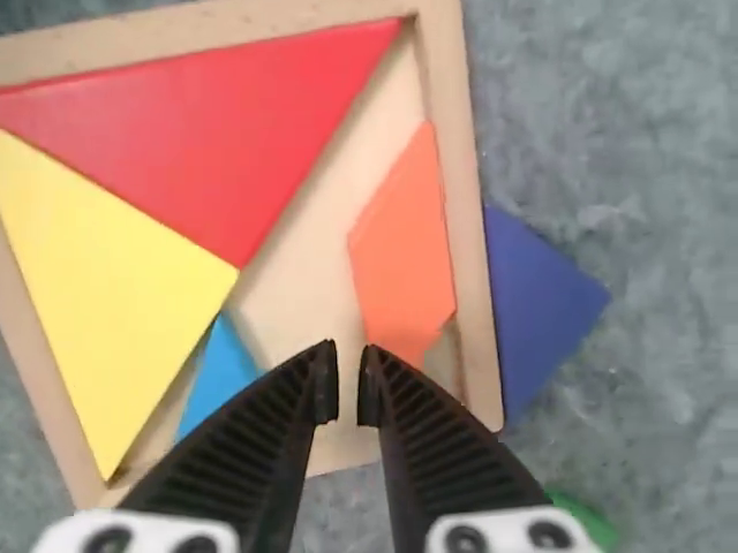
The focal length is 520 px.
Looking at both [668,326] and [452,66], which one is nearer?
[452,66]

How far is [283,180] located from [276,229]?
0.55 inches

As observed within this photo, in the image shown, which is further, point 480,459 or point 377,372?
point 377,372

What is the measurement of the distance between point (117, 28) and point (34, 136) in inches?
1.27

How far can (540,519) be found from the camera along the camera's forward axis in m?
0.076

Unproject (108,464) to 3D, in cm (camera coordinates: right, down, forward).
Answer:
(-7.1, 5.4, 14.7)

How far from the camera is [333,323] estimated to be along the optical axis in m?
0.149

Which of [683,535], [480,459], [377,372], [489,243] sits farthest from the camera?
[683,535]

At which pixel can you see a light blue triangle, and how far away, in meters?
(220, 373), 0.143 meters

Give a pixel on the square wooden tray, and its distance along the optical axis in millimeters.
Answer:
(456, 173), 138 millimeters

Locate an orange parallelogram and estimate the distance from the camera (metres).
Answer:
[404,247], 0.142 metres

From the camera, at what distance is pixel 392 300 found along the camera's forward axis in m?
0.145

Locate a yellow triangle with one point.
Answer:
(105, 312)

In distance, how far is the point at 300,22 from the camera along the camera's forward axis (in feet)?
0.406

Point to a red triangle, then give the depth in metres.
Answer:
(197, 128), 0.127 metres

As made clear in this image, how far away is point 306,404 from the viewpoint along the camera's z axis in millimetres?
107

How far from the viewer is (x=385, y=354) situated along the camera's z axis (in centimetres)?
12.2

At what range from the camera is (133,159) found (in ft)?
0.417

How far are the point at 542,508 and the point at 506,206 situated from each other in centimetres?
8.9

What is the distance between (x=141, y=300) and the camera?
0.135 meters

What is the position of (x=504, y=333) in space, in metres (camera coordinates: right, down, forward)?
(0.041, 0.018, 0.152)
